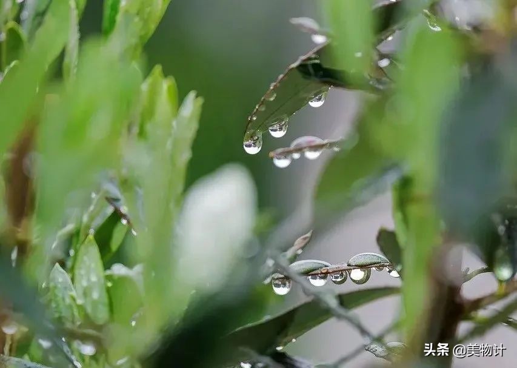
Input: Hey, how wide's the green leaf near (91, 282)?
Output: around 0.6 cm
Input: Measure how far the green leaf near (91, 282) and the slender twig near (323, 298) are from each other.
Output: around 5.6 cm
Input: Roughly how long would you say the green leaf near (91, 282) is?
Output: around 1.8 cm
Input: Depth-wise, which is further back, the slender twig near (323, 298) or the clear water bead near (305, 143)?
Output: the clear water bead
